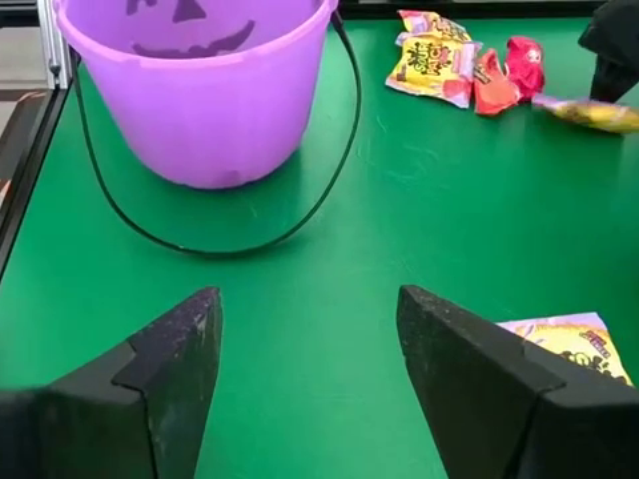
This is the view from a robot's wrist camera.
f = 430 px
**Question:** What side-to-side motion aligns the claw with the packet at pixel (595, 117) in cm?
**Answer:** 26.4 centimeters right

**Question:** Should the gripper go up or down in the onboard camera view so it's aimed squarely at the packet at pixel (595, 117)?
**Answer:** up

**Question:** After a 60 centimeters push forward along its pointing axis, is the end effector still shy of the packet at pixel (595, 117)? Write 1 for yes and 0 for no.
**Answer:** 0

